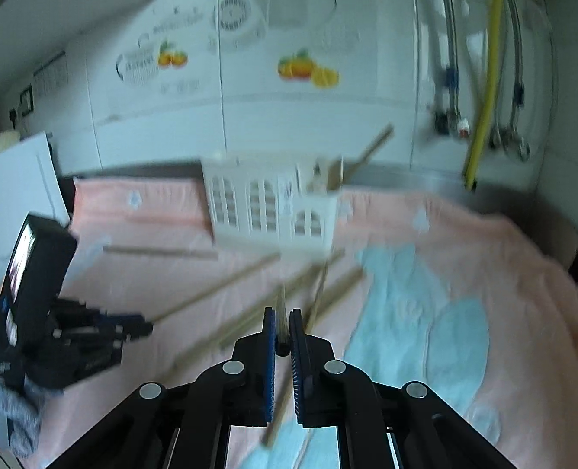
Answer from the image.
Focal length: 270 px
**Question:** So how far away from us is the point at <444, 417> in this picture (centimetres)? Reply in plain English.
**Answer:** The camera is separated from the point at <444, 417> by 4.8 cm.

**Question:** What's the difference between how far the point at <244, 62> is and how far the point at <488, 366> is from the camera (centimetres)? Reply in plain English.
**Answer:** Along the viewing axis, the point at <244, 62> lies beyond the point at <488, 366> by 16.5 cm.

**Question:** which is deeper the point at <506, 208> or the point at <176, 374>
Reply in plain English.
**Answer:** Of the point at <506, 208> and the point at <176, 374>, the more distant from the viewpoint is the point at <506, 208>.

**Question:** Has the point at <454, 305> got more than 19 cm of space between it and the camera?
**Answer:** yes

